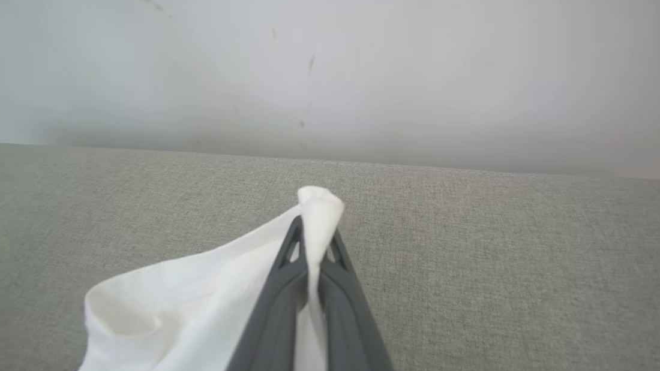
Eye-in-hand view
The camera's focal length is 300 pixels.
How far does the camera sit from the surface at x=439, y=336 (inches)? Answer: 5.7 in
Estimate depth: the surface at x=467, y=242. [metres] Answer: 0.174 m
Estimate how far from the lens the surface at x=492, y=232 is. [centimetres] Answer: 17.6 cm
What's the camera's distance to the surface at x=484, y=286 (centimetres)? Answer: 15.7 cm
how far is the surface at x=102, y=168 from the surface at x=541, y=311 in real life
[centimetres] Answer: 38.5 cm
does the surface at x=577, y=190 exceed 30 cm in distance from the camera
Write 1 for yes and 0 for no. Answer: 0
